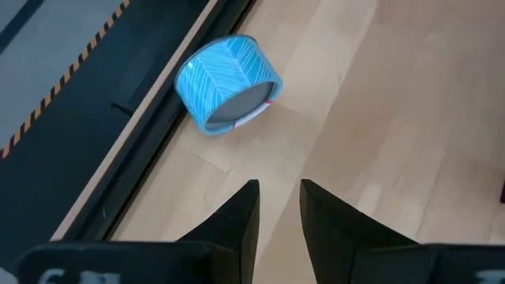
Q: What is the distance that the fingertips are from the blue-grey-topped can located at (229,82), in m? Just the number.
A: 0.07
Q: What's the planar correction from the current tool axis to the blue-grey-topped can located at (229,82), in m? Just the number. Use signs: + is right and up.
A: [-0.02, 0.04]
